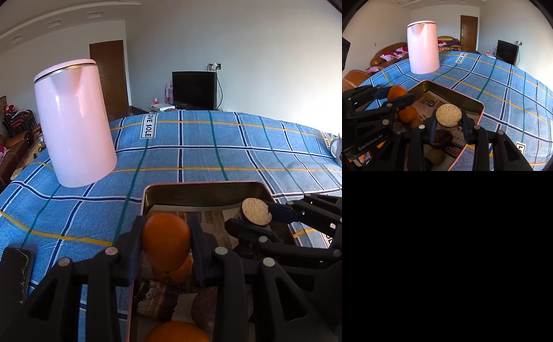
Please tell me the depth of the brown kiwi-like fruit at <436, 156> as seen from the camera.
Options: 0.351 m | 0.169 m | 0.082 m | 0.039 m
0.082 m
For the dark chocolate cake at <441, 136> and the tray at <447, 90>, whose distance to the camera is larger?
Options: the tray | the dark chocolate cake
the tray
Looking at this photo, is the round sandwich biscuit at <448, 115> or the spot at <476, 47> farther from where the picture was taken?
Options: the round sandwich biscuit at <448, 115> | the spot at <476, 47>
the spot at <476, 47>
Tell me the distance from the camera to the spot at <510, 109>.
Options: 0.016 m | 0.077 m | 0.035 m | 0.167 m
0.167 m
